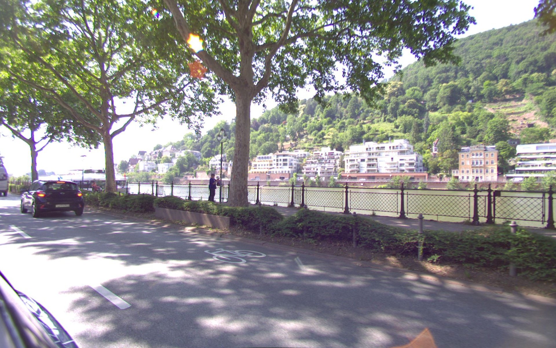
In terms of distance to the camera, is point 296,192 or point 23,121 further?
point 23,121

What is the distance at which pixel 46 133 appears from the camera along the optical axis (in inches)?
1334

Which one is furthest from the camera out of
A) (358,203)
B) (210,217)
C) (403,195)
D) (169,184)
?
(169,184)

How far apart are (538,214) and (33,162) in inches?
1818

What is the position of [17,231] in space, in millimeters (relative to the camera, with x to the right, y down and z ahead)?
(-7201, 1594, 8134)

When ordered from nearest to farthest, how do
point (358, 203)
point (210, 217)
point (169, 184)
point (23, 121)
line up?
point (210, 217) < point (358, 203) < point (169, 184) < point (23, 121)

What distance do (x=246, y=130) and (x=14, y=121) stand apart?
34.9 m

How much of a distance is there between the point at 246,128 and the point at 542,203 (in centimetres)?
996

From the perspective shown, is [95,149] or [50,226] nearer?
[50,226]

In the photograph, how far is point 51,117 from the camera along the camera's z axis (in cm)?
3058

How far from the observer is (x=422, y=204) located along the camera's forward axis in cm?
1030

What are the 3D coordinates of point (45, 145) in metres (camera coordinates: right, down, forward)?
(-30.49, -3.57, 38.64)

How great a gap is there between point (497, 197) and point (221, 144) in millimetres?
11318

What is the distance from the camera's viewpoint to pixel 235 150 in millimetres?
11512

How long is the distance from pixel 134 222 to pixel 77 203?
297cm

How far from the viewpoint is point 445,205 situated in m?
9.87

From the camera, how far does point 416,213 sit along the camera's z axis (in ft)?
34.5

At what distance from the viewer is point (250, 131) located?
11.6 meters

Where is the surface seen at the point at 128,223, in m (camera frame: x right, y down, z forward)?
(-5.20, 1.77, 10.35)

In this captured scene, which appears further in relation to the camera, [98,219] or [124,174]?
[124,174]

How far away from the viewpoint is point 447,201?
32.3 feet

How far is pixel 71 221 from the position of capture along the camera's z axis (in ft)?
34.6

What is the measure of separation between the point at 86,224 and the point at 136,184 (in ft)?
57.7
